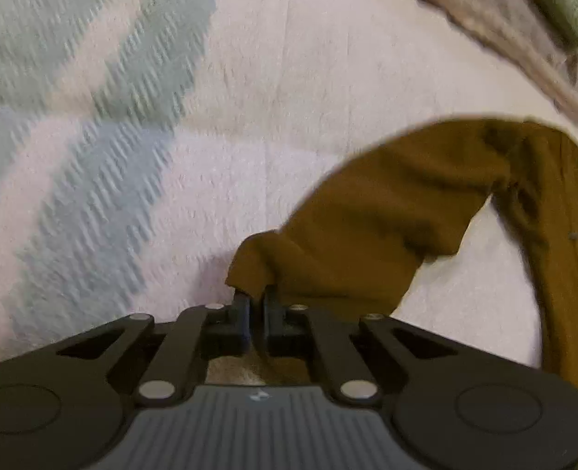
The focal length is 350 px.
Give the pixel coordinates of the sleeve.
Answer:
[360,233]

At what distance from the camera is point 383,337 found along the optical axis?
0.085 m

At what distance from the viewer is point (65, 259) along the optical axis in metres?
0.146

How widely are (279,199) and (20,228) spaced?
0.486 ft

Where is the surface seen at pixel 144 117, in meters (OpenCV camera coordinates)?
(-0.084, -0.068, 0.181)

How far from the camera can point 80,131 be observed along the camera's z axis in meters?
0.164

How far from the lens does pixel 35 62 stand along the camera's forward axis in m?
0.159

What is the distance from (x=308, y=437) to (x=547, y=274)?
1.179 ft

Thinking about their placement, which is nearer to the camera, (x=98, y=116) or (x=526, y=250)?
(x=98, y=116)

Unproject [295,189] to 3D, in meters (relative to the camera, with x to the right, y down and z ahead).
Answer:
(0.004, -0.027, 0.206)

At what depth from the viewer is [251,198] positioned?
194 millimetres

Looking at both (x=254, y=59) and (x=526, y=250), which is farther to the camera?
(x=526, y=250)

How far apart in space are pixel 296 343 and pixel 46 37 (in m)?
0.247

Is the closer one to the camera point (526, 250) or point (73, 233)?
point (73, 233)

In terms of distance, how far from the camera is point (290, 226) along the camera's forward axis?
19.7 cm

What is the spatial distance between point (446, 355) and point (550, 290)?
31.5 centimetres

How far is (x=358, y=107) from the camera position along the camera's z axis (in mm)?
254

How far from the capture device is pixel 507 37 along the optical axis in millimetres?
469
